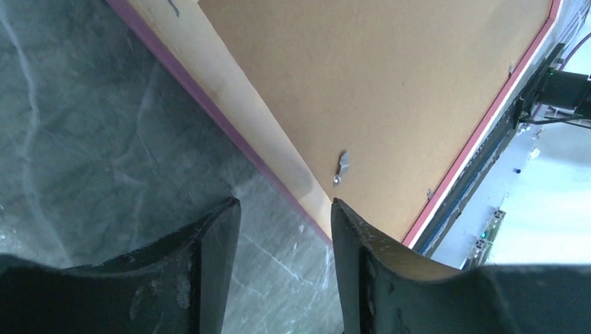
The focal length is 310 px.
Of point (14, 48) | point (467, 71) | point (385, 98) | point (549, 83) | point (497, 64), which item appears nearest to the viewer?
point (14, 48)

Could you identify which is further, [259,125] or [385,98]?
[385,98]

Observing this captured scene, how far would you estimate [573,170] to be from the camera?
1.137 meters

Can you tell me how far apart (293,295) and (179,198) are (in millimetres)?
141

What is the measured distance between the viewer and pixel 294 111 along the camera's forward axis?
150 mm

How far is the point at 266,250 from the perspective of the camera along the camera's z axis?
187mm

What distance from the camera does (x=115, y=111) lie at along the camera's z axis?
0.330 ft

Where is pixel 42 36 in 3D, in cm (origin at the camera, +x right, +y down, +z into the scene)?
(-6.6, -3.4, 8.1)

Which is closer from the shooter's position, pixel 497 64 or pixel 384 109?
pixel 384 109

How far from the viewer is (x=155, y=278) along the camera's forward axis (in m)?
0.062

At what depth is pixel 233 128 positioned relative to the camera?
0.122 m

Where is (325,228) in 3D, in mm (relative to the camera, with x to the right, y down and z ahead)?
(21, 42, 213)

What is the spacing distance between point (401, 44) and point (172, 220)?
0.547ft

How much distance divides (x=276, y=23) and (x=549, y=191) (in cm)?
150.4

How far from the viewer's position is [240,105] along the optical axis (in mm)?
117

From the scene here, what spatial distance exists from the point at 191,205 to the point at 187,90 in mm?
50

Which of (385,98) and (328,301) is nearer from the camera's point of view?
(385,98)

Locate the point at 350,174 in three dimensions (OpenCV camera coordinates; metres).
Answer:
(0.037, 0.005, 0.209)

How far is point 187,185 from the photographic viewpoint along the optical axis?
0.427ft

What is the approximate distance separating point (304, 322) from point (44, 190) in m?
0.226

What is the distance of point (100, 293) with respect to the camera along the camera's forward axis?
1.80 inches

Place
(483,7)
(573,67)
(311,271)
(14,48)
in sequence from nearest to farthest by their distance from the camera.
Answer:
(14,48), (311,271), (483,7), (573,67)

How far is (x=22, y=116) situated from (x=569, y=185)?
1554 mm
